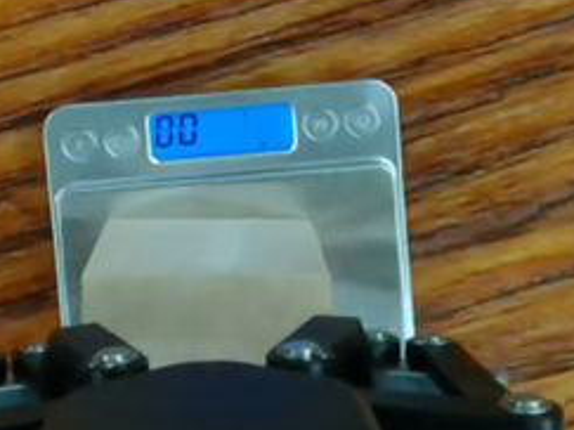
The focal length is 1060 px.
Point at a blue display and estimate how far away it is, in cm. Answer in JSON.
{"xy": [239, 131], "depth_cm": 31.6}
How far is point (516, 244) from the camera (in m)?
0.331
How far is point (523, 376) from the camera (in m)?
0.335
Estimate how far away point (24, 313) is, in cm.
33.2
